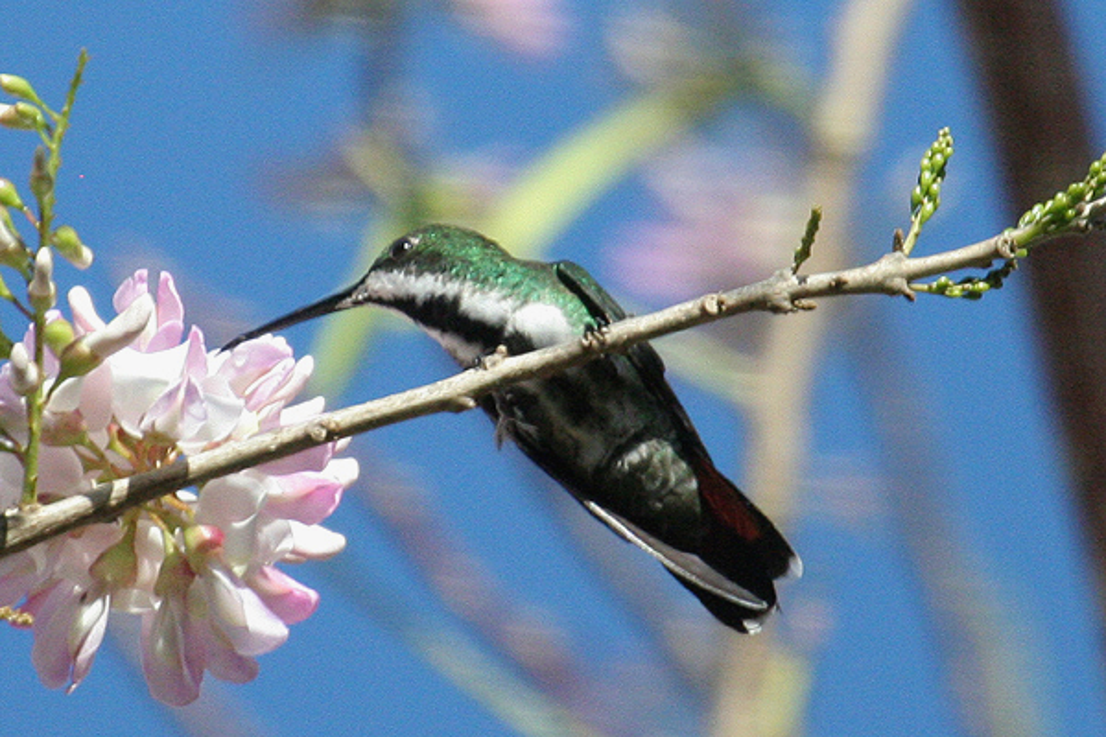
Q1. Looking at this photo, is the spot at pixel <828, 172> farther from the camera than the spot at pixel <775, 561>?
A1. Yes

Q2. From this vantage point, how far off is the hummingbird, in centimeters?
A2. 42.1 centimeters

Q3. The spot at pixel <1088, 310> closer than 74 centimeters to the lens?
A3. Yes

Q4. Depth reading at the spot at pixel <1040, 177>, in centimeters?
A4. 38.8 centimeters

